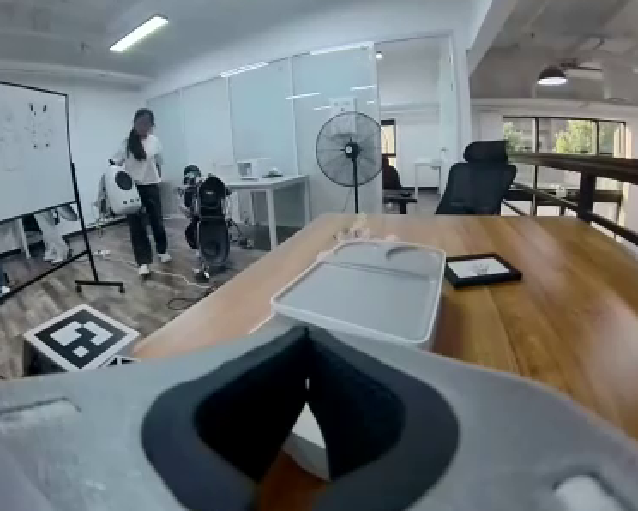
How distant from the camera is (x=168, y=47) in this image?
2.994 meters

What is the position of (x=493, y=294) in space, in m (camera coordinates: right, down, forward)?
(0.320, 0.081, 0.441)

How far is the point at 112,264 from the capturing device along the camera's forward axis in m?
2.513

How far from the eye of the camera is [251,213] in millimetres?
3553

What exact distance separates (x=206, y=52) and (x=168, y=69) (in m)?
0.986

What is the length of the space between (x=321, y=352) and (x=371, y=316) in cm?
21.7

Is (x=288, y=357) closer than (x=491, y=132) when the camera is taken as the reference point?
Yes

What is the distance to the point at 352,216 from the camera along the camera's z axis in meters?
1.017

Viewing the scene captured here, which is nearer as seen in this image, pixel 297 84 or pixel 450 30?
pixel 450 30

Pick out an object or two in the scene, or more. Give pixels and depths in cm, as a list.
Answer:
- fan [350, 143]: 251.0 cm

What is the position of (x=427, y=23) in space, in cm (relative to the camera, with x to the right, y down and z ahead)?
(122.5, -239.0, 196.0)

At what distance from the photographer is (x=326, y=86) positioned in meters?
2.620

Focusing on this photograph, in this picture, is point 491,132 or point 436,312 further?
point 491,132

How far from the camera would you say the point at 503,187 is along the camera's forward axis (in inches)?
51.00

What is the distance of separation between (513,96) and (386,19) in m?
2.967

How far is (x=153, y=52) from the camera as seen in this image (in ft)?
10.121

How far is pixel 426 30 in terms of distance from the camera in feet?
6.564

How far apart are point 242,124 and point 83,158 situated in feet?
9.852
